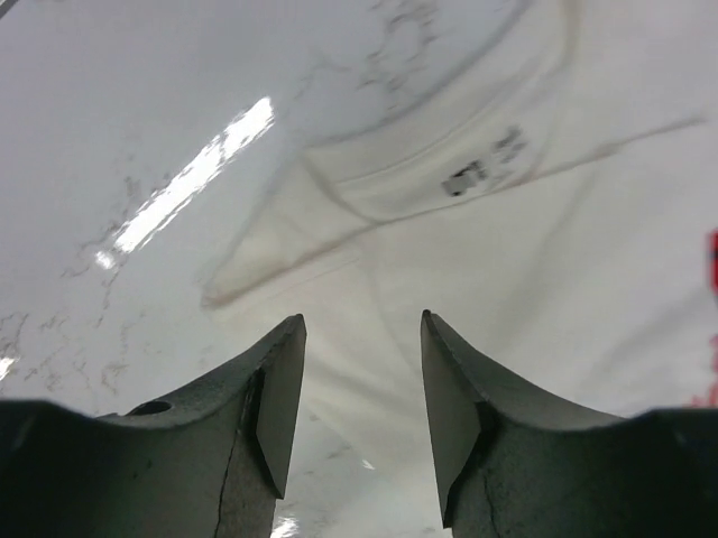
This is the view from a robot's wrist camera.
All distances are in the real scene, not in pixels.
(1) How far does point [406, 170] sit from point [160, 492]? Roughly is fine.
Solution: About 19 cm
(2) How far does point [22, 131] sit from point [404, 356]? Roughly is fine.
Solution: About 22 cm
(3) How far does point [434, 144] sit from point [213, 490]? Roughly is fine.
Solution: About 19 cm
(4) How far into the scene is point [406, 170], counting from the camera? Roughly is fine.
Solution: About 22 cm
